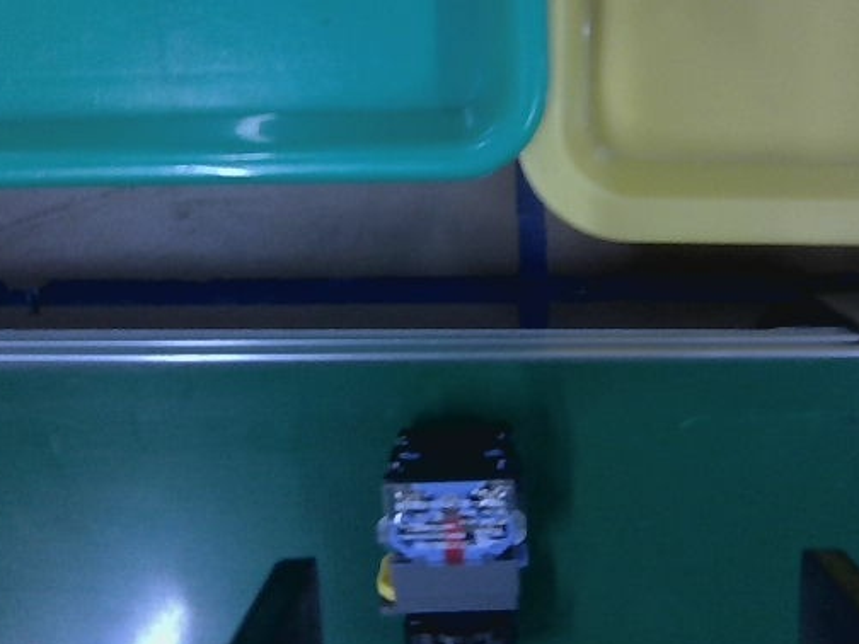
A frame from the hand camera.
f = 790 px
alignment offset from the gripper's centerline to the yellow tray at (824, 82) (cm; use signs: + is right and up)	9.6, 11.3
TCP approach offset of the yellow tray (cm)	11.5
